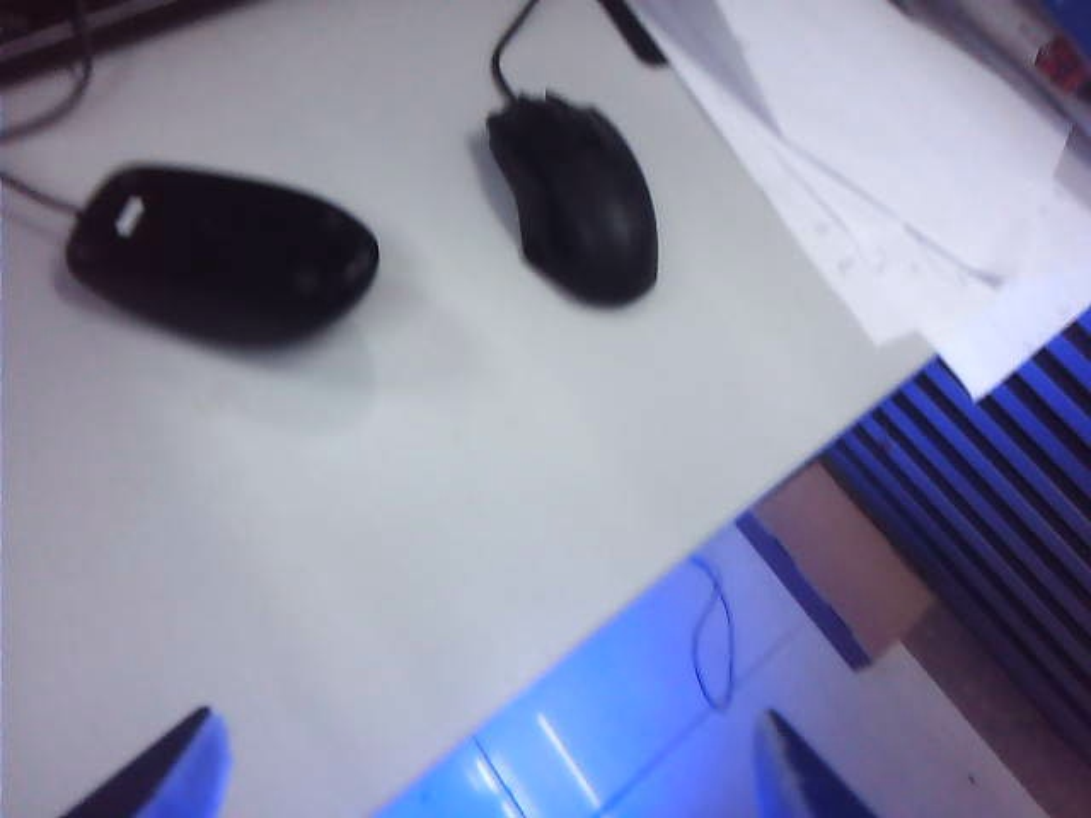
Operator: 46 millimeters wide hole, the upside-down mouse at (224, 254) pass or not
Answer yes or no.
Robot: No.
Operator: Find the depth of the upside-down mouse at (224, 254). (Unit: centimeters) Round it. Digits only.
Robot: 27
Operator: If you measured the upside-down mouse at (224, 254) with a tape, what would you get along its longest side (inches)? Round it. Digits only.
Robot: 4
